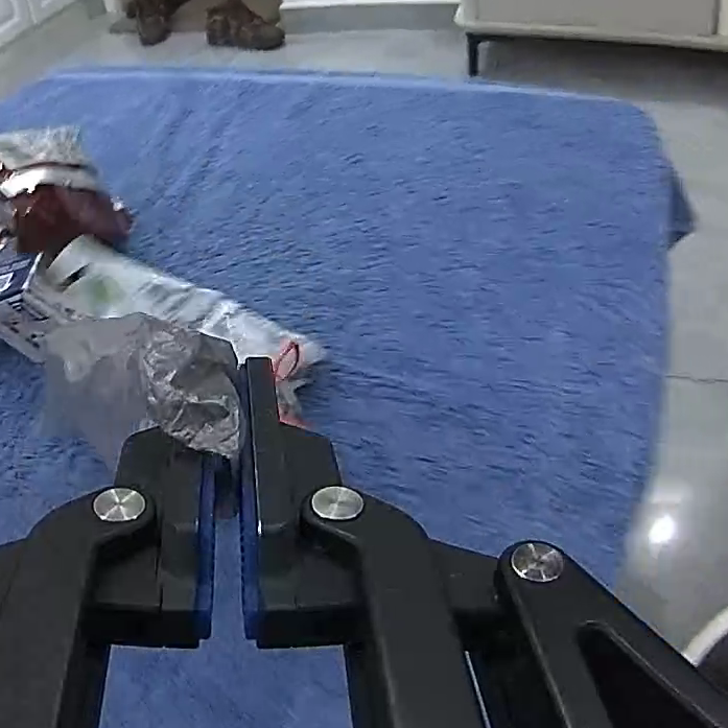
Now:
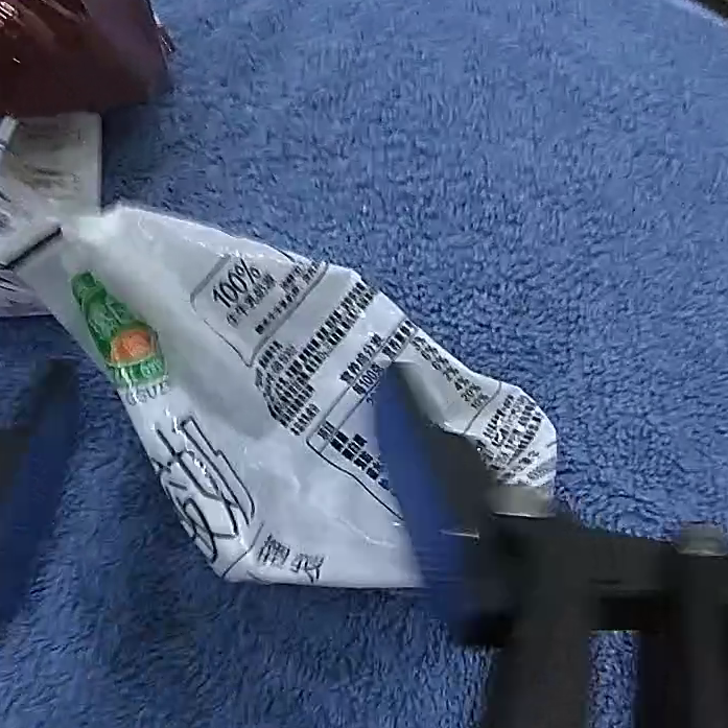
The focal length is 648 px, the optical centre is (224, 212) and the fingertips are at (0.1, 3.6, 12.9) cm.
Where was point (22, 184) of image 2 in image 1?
[47, 285]
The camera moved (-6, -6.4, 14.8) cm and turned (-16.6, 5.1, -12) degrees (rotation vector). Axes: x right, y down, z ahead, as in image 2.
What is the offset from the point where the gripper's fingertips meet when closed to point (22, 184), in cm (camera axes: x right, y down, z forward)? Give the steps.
Same point in image 1: (47, 285)
Lens distortion: small
With the camera's turn undone = (47, 285) rotated by (16.6, -5.1, 12) degrees = (-12, 49)
Shift in y = 49 - 184 = -135 px
Pixels from centre = 49 - 212 = -163 px
Depth = (focal length × move down - pixels from centre × move ahead) / shift = (648 × (-6.4) - (-163) × 14.8) / (-135) = (-4147.2 - (-2412.4)) / (-135) = -1734.8 / (-135) = 12.9 cm
Right of the camera ≈ -4.2 cm
Down from the camera ≈ -0.6 cm
Offset = (right, down, depth) - fingertips = (-4.2, -0.6, 12.9) - (0.1, 3.6, 12.9) = (-4.3, -4.2, 0.0) cm
Between the fingers? no
